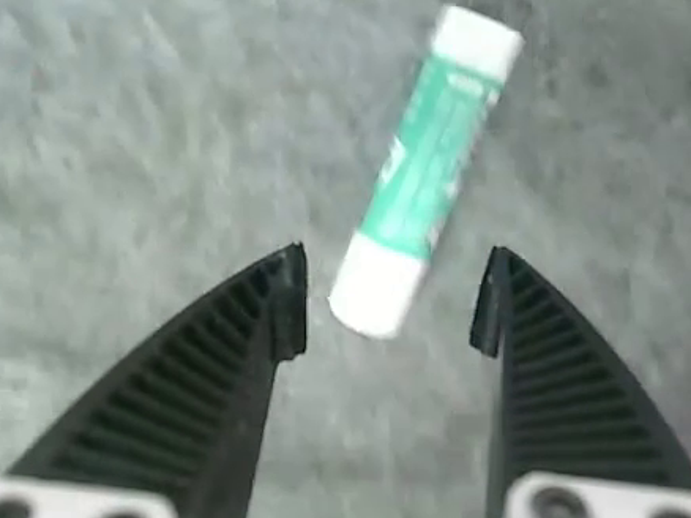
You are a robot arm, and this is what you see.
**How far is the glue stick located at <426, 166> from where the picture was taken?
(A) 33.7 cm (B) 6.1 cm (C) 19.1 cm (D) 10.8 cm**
(C)

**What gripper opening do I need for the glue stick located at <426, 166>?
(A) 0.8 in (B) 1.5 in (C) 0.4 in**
(A)

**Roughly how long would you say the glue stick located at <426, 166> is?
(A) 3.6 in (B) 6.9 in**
(A)

